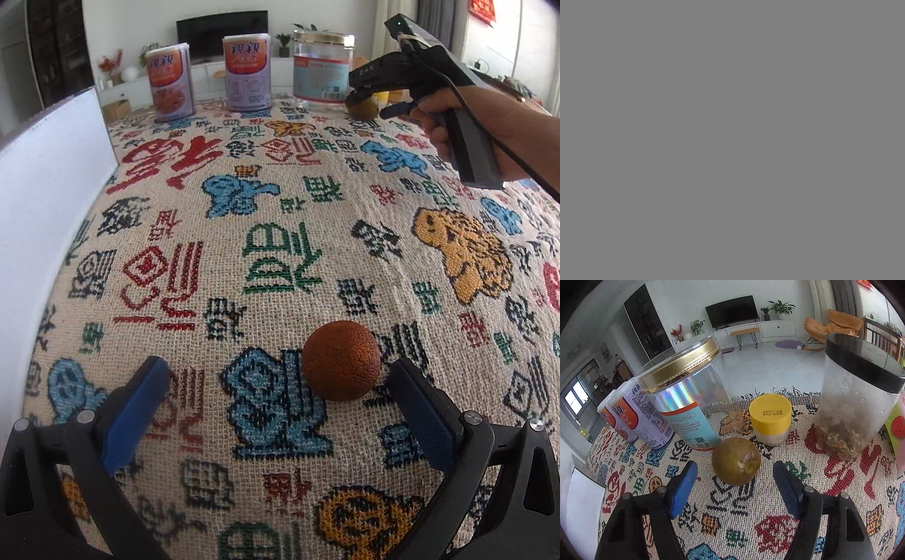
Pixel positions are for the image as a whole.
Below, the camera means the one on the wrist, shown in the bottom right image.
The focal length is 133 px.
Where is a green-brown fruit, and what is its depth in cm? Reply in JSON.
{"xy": [736, 461], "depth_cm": 11.0}
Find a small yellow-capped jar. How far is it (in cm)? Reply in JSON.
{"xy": [770, 418], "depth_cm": 12.3}
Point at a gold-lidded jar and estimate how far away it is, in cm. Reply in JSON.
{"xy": [685, 401], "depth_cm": 10.2}
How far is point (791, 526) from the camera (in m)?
0.091
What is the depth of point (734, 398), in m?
0.145
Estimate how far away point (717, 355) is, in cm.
10.3
